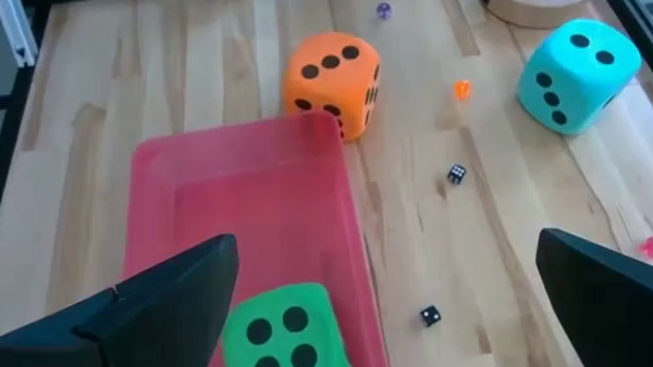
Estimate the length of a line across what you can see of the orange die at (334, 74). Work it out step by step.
True size ≈ 8.1 cm
Edge pixels: (320, 110), (351, 35)
Size in pixels = √((351 - 320)² + (110 - 35)²) = 81 px
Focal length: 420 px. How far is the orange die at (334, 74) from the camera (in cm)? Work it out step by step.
Distance = focal length · true size / size in pixels = 420 · 8.1 / 81 = 42.0 cm
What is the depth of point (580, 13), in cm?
50.8
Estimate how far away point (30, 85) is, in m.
0.499
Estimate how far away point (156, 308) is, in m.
0.070
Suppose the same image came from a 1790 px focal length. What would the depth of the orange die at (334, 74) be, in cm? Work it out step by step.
Distance = focal length · true size / size in pixels = 1790 · 8.1 / 81 = 179.0 cm
